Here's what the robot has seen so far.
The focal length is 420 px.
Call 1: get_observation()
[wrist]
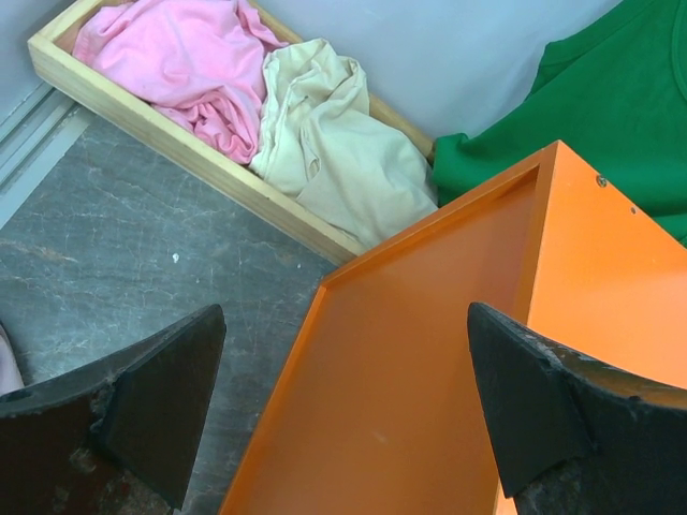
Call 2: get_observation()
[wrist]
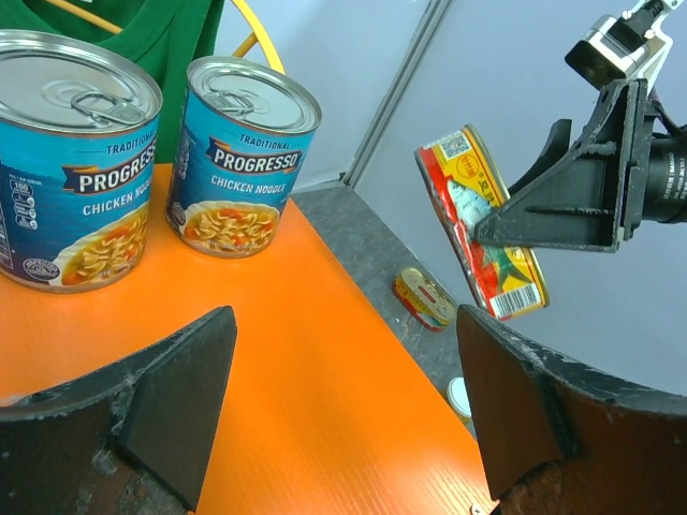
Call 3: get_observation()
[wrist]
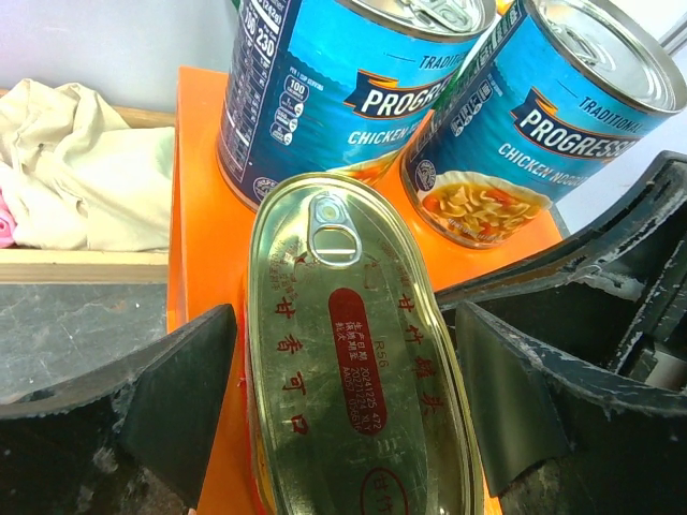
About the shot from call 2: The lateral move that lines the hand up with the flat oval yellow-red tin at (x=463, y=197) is 8.1 centimeters to the right.
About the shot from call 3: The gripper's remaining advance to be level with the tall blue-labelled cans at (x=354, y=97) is 4.5 centimeters.
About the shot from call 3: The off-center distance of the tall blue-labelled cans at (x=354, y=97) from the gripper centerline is 0.4 centimeters to the right.
